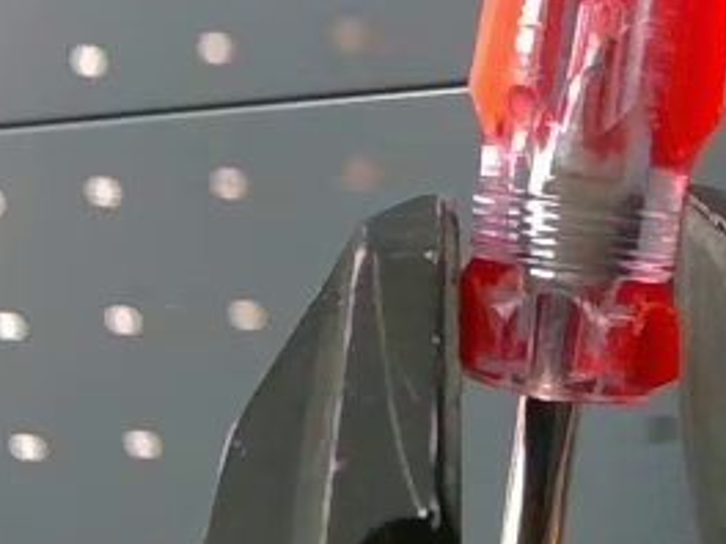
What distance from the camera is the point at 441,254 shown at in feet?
0.30

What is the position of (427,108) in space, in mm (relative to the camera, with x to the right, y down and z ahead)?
(11, -27, 174)

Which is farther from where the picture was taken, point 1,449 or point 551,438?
point 1,449

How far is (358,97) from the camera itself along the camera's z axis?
0.18 meters

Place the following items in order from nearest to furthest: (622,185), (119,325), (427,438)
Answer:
(427,438)
(622,185)
(119,325)

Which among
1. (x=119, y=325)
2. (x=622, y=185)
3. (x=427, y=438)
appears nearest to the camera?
(x=427, y=438)

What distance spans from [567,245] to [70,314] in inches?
4.72

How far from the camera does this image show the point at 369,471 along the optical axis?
0.07 m

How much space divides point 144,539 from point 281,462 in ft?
0.46

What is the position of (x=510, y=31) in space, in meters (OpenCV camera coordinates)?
(0.014, -0.023, 0.099)

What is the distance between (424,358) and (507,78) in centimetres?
3.4

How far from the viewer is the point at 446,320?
82 mm

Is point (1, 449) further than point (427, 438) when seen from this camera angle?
Yes

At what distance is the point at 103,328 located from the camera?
194 mm

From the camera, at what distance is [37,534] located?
0.21 meters

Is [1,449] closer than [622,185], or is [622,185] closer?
[622,185]

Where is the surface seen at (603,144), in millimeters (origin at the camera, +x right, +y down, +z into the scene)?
(22, -12, 96)

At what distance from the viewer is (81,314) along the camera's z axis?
0.638ft

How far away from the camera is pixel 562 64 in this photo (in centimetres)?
9.6

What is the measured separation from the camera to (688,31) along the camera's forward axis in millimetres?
95

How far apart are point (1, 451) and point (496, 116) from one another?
13.6 centimetres
